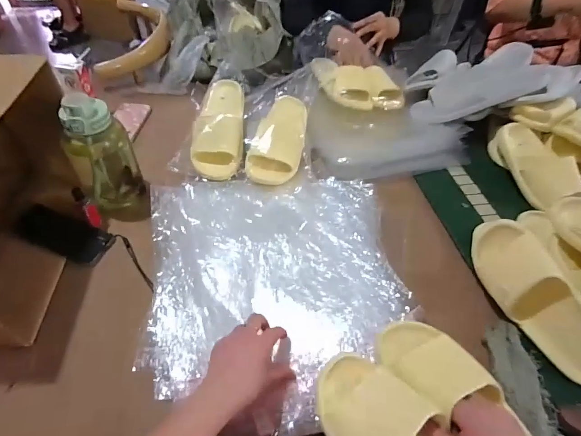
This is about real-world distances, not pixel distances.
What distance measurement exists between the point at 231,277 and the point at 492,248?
1.420 feet

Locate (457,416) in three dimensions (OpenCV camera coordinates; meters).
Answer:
(0.175, 0.208, 0.360)

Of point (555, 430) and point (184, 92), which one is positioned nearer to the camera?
point (555, 430)

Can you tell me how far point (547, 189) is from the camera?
2.556 ft

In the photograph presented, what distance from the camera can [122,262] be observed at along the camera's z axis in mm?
707

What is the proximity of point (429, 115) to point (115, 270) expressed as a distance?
802 millimetres

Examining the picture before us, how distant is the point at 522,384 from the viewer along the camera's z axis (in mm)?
497

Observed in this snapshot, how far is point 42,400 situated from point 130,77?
0.91 metres

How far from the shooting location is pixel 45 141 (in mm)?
794

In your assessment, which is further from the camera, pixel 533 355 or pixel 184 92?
pixel 184 92

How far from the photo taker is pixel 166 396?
46.2 centimetres

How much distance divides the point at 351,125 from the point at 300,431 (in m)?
0.65

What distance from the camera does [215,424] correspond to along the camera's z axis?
1.278 ft

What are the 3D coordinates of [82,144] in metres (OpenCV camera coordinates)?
(-0.363, -0.126, 0.629)

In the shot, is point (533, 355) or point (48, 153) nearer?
point (533, 355)

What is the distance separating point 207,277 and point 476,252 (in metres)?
0.46

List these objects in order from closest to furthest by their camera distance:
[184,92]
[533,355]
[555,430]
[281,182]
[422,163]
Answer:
[555,430] → [533,355] → [281,182] → [422,163] → [184,92]

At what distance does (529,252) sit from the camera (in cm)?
53.5

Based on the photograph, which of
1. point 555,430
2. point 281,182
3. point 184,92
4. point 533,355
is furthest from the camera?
point 184,92

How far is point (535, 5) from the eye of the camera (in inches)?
46.68

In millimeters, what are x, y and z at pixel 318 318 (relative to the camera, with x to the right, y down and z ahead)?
(43, 157, 539)

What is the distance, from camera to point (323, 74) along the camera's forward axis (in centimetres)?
91.7

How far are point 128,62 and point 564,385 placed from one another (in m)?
1.28
